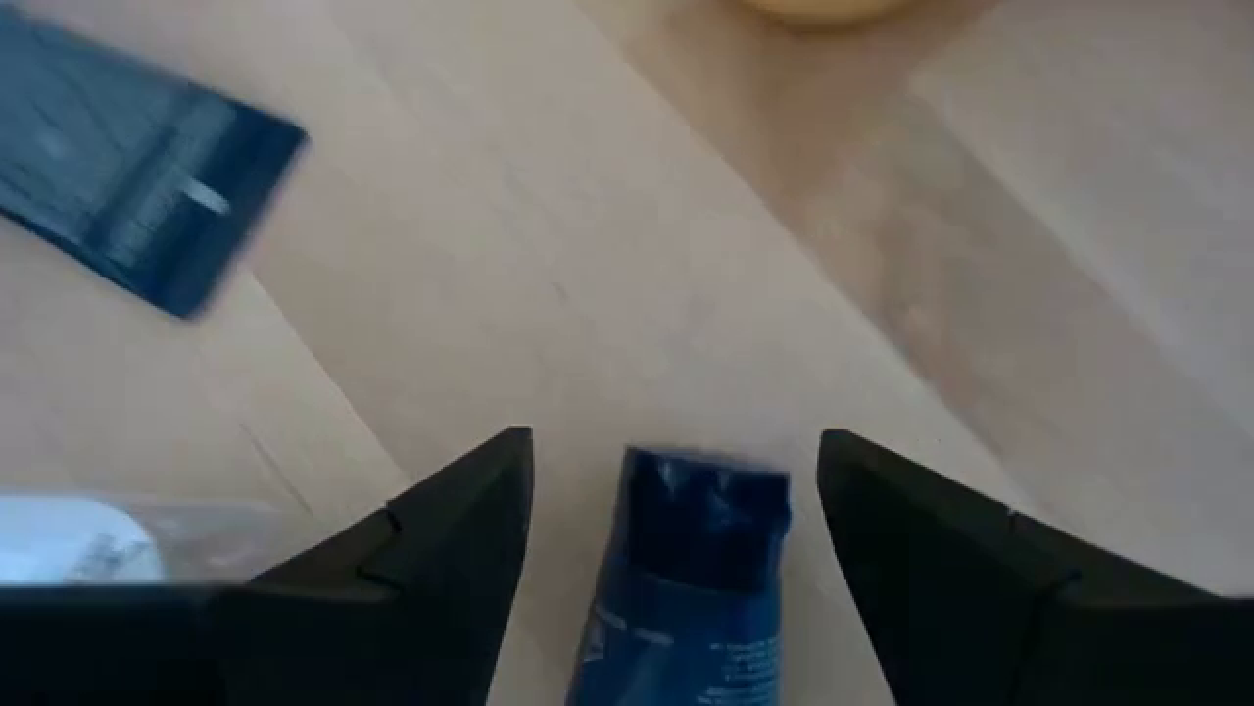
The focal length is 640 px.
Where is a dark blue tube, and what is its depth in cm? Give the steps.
Location: (684, 569)
Endpoints: (599, 575), (780, 587)
Span in the image = √((780 − 599)² + (587 − 575)²) = 181 px
Actual span ≈ 2.9 cm
Depth = focal length × actual span / span in the image = 640 × 2.9 / 181 = 10.3 cm
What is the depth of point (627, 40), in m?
0.145
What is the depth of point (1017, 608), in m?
0.061
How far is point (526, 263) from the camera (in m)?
0.132
